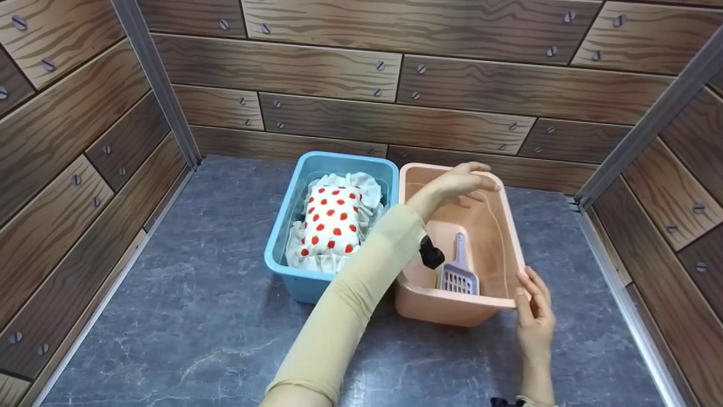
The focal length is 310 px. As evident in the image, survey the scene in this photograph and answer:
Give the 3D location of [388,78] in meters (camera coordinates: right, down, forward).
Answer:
(0.090, -0.280, 0.727)

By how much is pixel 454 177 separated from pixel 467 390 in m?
0.399

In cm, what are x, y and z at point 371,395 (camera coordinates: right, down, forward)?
(3.8, 35.8, 55.3)

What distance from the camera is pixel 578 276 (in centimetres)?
72.9

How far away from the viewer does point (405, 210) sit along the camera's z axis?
17.63 inches

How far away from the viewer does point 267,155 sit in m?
0.954

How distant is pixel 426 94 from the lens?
2.439 ft

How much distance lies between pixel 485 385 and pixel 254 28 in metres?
0.862

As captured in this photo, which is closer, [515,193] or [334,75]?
[334,75]

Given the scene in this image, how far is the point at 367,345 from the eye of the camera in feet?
1.980

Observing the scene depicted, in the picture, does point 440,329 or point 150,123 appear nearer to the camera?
point 440,329

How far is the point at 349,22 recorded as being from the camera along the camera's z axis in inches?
25.35

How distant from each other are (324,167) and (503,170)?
0.522 metres

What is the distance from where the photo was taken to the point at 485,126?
2.608 ft

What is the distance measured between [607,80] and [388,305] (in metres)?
0.694

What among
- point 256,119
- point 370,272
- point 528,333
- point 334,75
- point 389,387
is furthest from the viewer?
point 256,119

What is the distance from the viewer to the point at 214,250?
738 millimetres

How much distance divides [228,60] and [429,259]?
25.83 inches

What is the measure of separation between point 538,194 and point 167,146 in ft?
3.530

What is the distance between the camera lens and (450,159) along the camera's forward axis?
879 mm

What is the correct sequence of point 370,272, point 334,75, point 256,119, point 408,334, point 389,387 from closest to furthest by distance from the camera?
point 370,272 → point 389,387 → point 408,334 → point 334,75 → point 256,119

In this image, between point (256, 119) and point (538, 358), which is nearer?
point (538, 358)

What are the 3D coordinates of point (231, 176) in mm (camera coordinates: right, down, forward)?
(-349, -59, 903)
